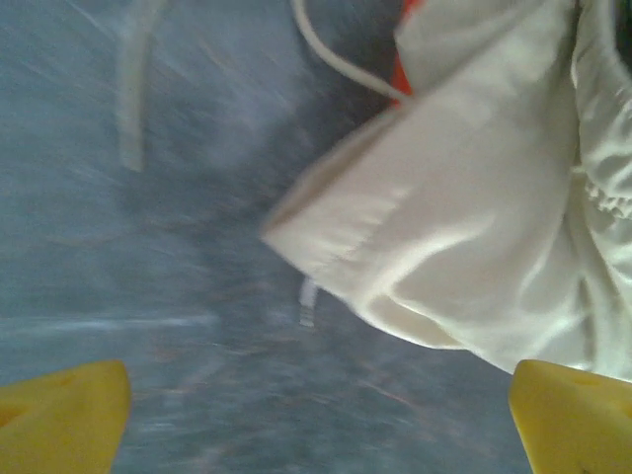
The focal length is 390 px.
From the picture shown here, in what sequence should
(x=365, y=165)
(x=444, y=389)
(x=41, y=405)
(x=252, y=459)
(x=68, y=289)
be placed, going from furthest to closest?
1. (x=444, y=389)
2. (x=252, y=459)
3. (x=68, y=289)
4. (x=365, y=165)
5. (x=41, y=405)

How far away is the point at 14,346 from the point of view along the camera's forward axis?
0.614ft

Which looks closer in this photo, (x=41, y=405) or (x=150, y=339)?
(x=41, y=405)

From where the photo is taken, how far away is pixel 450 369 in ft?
0.923

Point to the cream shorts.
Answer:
[474,227]

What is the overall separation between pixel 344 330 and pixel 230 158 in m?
0.126

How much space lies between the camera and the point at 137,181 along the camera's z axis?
0.185 m

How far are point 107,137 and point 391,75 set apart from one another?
0.483ft

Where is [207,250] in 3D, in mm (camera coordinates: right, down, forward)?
(-59, 9, 204)

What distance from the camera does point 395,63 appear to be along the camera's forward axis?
0.209 meters

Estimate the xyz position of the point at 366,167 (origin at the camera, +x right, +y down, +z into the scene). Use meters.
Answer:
(0.017, -0.024, 0.143)

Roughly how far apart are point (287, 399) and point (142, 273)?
12.0cm

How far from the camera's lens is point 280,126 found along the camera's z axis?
0.654ft

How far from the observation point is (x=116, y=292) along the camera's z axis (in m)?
0.195

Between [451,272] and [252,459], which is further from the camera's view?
[252,459]

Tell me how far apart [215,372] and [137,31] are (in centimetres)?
18.1

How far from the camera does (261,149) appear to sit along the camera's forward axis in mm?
199

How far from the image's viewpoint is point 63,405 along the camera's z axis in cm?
7.1
